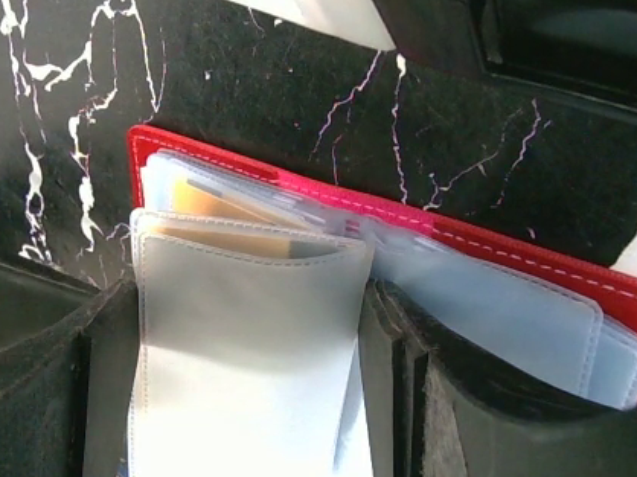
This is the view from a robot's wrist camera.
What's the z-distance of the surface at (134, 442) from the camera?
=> The camera is 6 in from the surface at (134, 442).
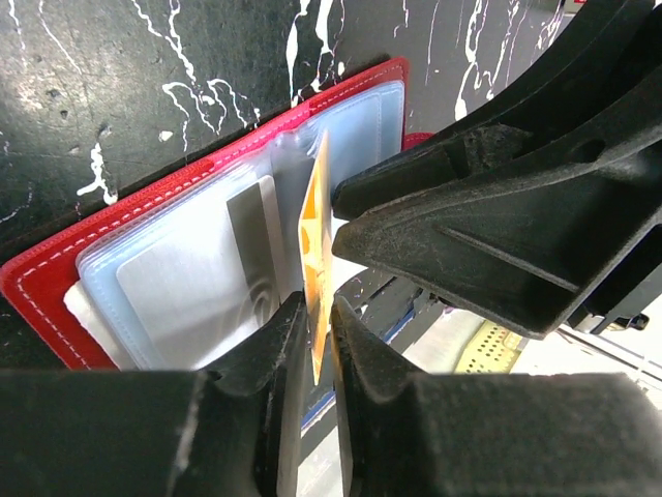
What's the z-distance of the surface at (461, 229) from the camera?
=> The camera is 5 in from the surface at (461, 229).
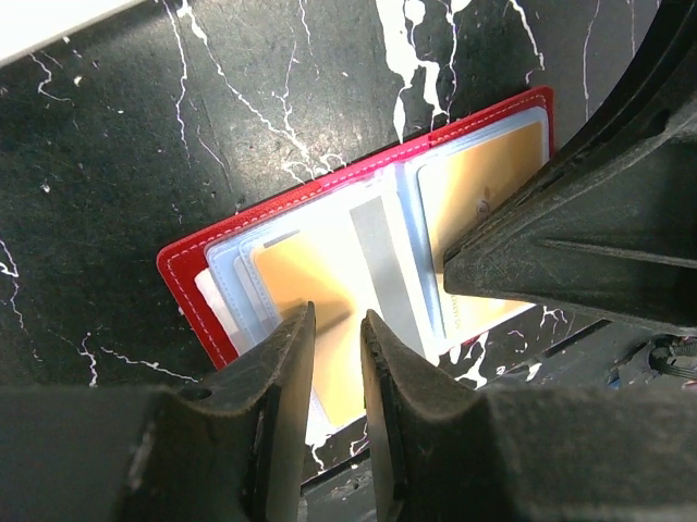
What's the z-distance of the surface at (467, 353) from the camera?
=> The camera is 9 in from the surface at (467, 353).
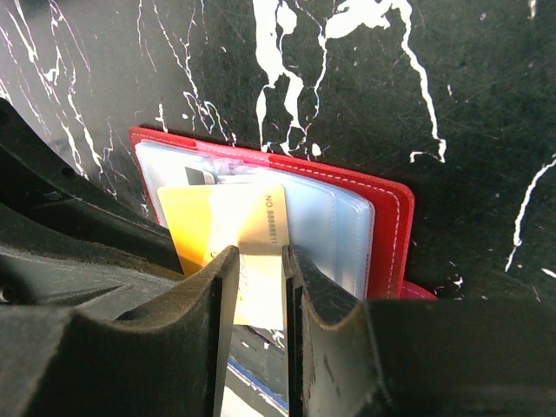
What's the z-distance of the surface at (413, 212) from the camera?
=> The camera is 4 in from the surface at (413, 212).
